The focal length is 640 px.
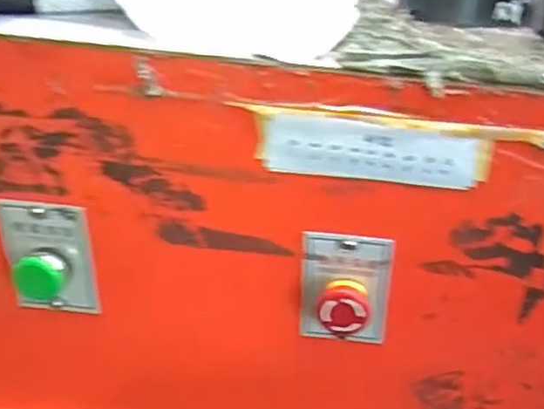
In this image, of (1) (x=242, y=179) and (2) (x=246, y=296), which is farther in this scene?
(2) (x=246, y=296)

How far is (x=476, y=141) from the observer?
15.07 inches

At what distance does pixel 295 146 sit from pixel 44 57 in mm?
160

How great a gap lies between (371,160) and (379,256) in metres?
0.071

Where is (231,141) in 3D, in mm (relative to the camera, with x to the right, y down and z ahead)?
(-24, -39, 417)

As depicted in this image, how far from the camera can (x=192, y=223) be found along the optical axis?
44.9cm

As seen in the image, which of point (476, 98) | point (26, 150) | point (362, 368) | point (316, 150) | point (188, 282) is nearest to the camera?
point (476, 98)

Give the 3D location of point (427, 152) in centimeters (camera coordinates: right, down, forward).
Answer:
(9.7, -3.3, 39.5)

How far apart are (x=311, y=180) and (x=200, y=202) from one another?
77 mm

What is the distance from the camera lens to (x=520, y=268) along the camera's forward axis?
1.374 ft

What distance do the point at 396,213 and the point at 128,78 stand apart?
0.609 ft

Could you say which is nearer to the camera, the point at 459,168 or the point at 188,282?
the point at 459,168

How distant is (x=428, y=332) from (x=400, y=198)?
0.111 m

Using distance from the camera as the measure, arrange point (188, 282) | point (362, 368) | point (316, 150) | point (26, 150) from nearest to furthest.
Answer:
point (316, 150)
point (26, 150)
point (362, 368)
point (188, 282)

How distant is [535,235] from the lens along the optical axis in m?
0.409

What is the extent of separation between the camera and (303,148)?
40.7cm

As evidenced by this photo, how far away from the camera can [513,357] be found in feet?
1.497

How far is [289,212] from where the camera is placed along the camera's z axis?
43.6 cm

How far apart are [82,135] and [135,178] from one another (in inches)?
1.63

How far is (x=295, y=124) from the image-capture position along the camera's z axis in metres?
0.401

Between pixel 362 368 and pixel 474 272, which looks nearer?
pixel 474 272

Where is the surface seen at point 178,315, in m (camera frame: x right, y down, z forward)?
(-0.078, 0.094, 0.550)

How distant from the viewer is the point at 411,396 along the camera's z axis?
1.618ft
